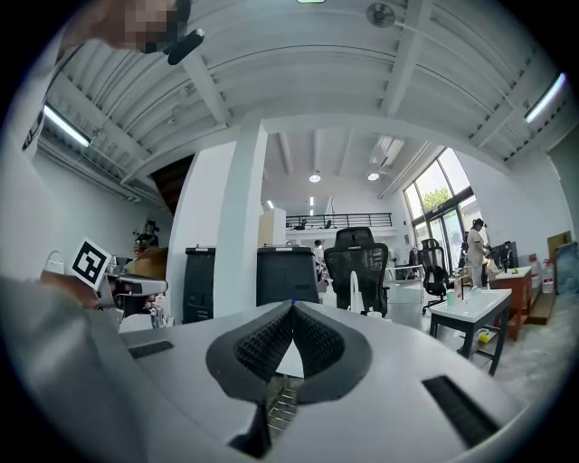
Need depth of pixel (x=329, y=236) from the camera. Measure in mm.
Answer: 6188
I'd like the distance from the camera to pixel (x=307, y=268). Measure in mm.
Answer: 1109
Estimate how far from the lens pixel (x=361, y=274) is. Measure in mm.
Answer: 1037
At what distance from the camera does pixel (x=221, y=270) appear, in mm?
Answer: 824
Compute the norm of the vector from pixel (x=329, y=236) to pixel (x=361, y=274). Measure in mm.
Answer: 5282
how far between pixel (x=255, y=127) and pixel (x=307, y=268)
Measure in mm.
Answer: 1422
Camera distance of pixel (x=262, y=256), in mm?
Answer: 1132
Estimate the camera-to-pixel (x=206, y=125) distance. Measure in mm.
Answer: 1273
